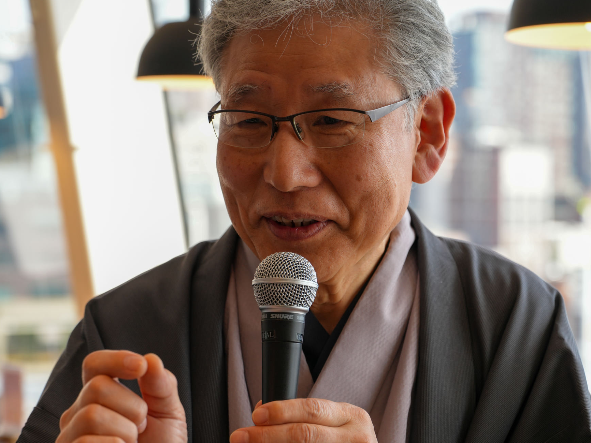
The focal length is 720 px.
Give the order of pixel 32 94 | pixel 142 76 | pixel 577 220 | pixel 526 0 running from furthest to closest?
pixel 32 94 → pixel 577 220 → pixel 142 76 → pixel 526 0

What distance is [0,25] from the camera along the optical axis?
4735 millimetres

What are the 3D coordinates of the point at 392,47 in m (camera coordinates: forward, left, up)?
(1.22, -0.16, 0.29)

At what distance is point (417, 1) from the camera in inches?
49.5

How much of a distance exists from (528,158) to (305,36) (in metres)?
2.24

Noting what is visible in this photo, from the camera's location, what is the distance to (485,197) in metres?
3.30

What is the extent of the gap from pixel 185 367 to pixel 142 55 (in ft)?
5.34

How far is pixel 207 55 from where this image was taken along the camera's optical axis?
1338 millimetres

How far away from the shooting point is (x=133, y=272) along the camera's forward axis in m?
4.33

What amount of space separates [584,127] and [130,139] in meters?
2.46

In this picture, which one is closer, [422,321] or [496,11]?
[422,321]

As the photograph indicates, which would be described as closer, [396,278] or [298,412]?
[298,412]

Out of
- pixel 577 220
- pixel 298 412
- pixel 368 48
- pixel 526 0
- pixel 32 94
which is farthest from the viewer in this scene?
pixel 32 94

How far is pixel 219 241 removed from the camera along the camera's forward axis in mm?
1525

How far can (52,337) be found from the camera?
489 centimetres

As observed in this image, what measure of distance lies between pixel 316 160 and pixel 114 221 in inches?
129

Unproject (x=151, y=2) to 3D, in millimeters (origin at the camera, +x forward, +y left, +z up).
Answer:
(4132, 832, 1261)

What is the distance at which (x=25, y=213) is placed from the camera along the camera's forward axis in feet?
16.2

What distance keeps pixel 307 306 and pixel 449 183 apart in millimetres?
2463

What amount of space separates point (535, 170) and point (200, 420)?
7.59 ft

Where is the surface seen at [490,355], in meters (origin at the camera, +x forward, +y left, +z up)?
(1.36, -0.36, -0.25)

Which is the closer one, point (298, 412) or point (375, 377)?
point (298, 412)

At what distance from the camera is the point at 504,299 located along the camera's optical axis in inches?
55.6
